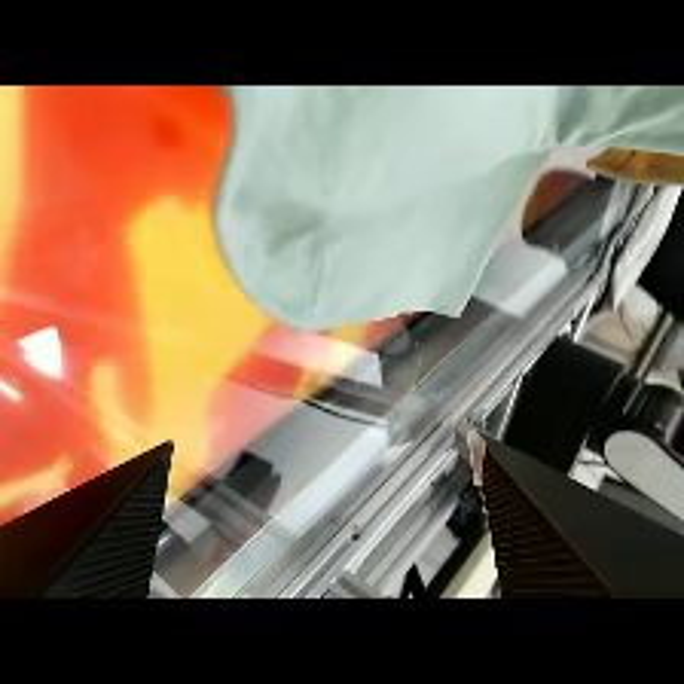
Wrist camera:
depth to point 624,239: 86 cm.
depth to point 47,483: 23 cm.
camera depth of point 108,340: 22 cm.
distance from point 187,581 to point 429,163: 22 cm.
